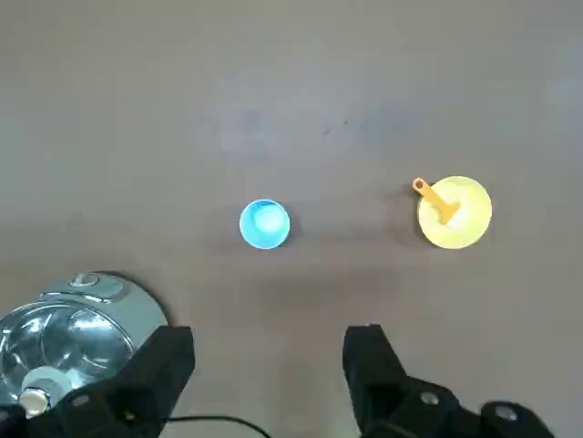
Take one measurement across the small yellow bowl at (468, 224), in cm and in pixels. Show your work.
Physical size ≈ 11.9 cm
Opposite edges: (455, 176), (455, 248)
Apparent size = 248 - 176 = 72 px
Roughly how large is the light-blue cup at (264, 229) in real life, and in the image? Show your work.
Physical size ≈ 8.1 cm
Opposite edges: (264, 199), (264, 248)
Apparent size = 248 - 199 = 49 px
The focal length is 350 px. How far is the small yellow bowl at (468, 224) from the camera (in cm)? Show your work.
Distance from the camera = focal length · physical size / apparent size = 350 · 11.9 / 72 = 57.8 cm
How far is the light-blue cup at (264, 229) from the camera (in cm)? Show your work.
Distance from the camera = focal length · physical size / apparent size = 350 · 8.1 / 49 = 57.9 cm
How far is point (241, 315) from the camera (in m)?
0.649
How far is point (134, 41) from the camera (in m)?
0.577
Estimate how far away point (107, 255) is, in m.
0.633
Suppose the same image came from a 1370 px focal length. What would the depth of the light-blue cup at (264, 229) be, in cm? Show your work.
Distance from the camera = focal length · physical size / apparent size = 1370 · 8.1 / 49 = 226.5 cm
